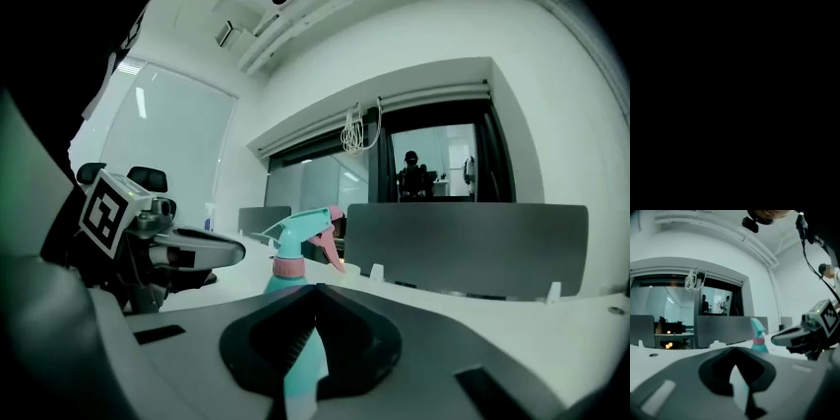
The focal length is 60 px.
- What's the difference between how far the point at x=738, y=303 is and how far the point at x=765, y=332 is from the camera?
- approx. 0.52 m
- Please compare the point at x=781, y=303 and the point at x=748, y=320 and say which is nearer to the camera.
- the point at x=748, y=320
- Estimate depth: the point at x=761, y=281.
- approx. 1.32 m
